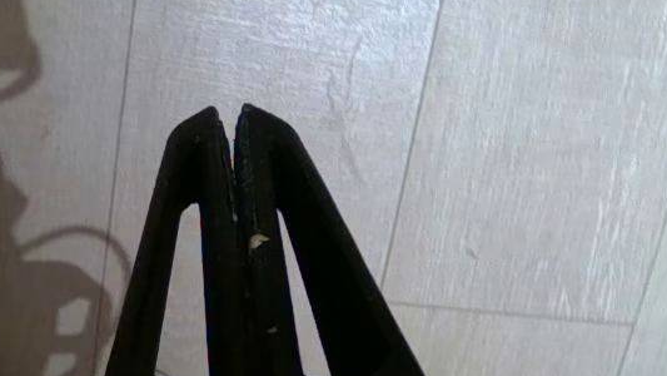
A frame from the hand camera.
- the point at (56, 257) z distance from camera: 55.3cm.
- the point at (128, 50) z distance from camera: 52.1cm.
- the point at (571, 206) z distance from camera: 64.3cm.
- the point at (592, 172) z distance from camera: 63.8cm.
- the point at (446, 134) z distance from camera: 59.9cm.
- the point at (452, 323) z distance from camera: 65.2cm.
- the point at (575, 242) depth (from camera): 65.5cm.
- est. distance the point at (452, 323) to the point at (128, 50): 32.3cm.
